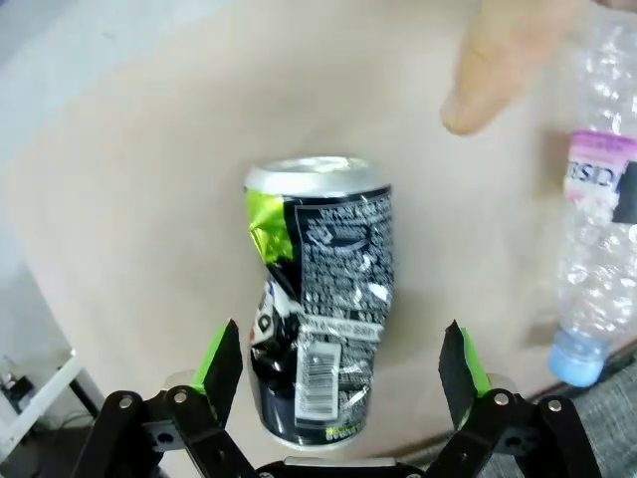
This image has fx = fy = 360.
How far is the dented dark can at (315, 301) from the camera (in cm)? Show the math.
Physical size: about 4.9 cm
Endpoints: (259, 303), (392, 299)
Size in the image = sqrt((392 - 259)^2 + (303 - 299)^2) = 133 px
Distance from the camera = focal length * physical size / size in the image = 360 * 4.9 / 133 = 13.3 cm
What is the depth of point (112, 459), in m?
0.07
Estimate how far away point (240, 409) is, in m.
0.19
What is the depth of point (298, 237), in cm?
11.4
